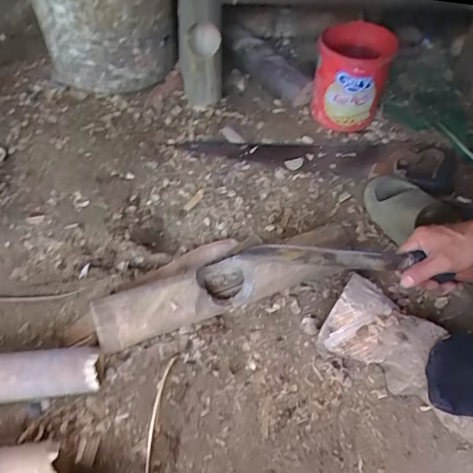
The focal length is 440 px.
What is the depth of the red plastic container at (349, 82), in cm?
85.7
